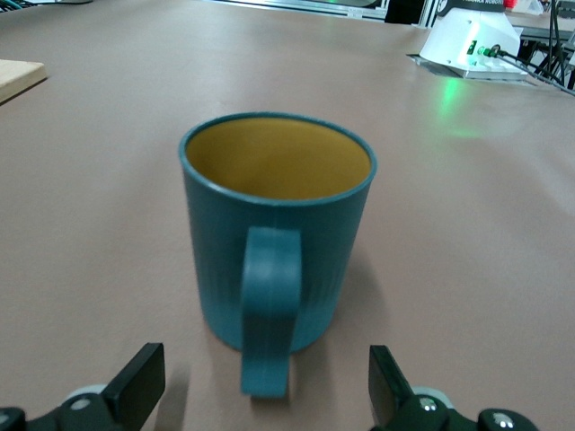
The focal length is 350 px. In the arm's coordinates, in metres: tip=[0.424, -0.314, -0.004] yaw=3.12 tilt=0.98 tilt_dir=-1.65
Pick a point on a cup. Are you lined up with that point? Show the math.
Cup: at (278, 233)
Spot straight below the gripper: (268, 350)
Offset right in the picture ≈ 0.001 m
Offset up in the picture ≈ -0.001 m
Picture right, in the arm's axes = (cos(yaw), sin(yaw)) = (cos(3.12), sin(3.12)) = (-1.000, 0.022)
Picture up, in the arm's axes = (-sin(yaw), cos(yaw)) = (-0.022, -1.000)
Move = offset right × picture right + offset up × picture up = 0.001 × (-1.000, 0.022) + (-0.001) × (-0.022, -1.000) = (-0.001, 0.001) m
New position = tip + move = (0.424, -0.314) + (-0.001, 0.001) = (0.423, -0.313) m
Distance to move = √((-0.001)² + 0.001²) = 0.001 m
Lined up (within 0.02 m)? 0.001 < 0.02, so yes
